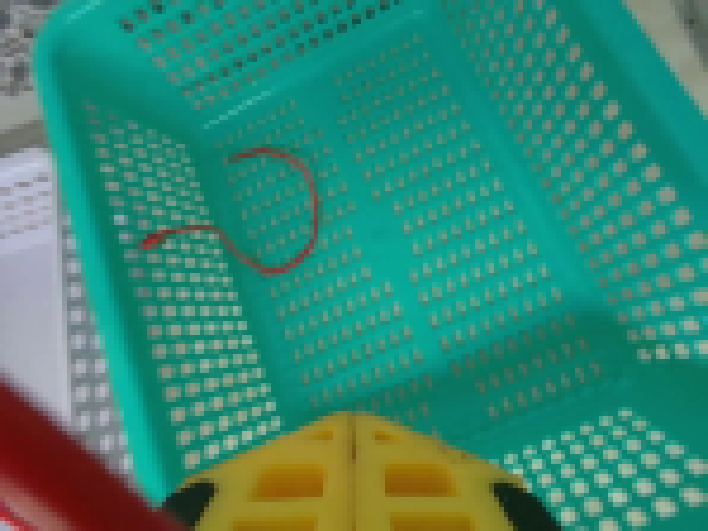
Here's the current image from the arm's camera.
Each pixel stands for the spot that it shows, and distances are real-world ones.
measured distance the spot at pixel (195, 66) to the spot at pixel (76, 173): 0.115 m
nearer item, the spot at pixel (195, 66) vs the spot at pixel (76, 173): the spot at pixel (76, 173)
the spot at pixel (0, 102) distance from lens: 0.337 m
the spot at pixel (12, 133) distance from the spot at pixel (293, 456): 0.434 m
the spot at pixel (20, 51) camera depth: 0.299 m
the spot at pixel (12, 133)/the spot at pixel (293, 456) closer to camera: the spot at pixel (293, 456)
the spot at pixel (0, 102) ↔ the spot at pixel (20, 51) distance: 0.062 m
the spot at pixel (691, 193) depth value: 0.165 m
